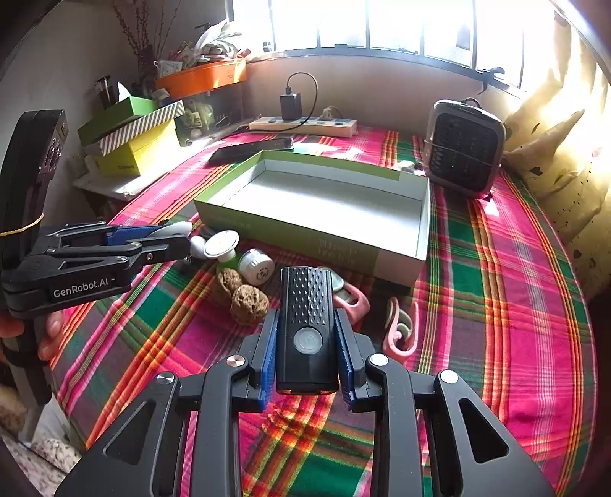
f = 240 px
Prompt: Comparing closeness to the camera, which of these claims is accurate: the round button at (308,340) is nearer or the black phone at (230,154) is nearer?
[A] the black phone is nearer
[B] the round button is nearer
Response: [B]

Prompt: With y measured downward from the top of the image, whose center has the higher y number, the black phone or the round button at (308,340)?
[A] the black phone
[B] the round button
Response: [B]

Prompt: First claim: the round button at (308,340) is not nearer the camera than the black phone. Second claim: the black phone is not nearer the camera than the round button at (308,340). Which is accurate, the first claim or the second claim?
[A] the first claim
[B] the second claim
Response: [B]

